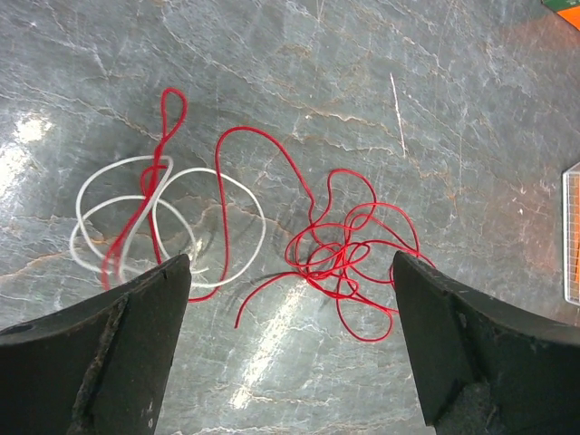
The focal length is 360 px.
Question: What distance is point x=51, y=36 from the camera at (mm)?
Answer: 169 mm

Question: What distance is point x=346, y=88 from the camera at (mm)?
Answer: 261 mm

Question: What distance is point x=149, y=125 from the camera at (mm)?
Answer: 197 mm

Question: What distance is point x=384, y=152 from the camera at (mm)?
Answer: 290 mm

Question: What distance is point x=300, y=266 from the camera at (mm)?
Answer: 262 mm

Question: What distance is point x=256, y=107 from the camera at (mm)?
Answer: 228 mm

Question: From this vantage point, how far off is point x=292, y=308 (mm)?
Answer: 266 mm

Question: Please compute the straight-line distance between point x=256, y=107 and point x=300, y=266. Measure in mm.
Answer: 116 mm

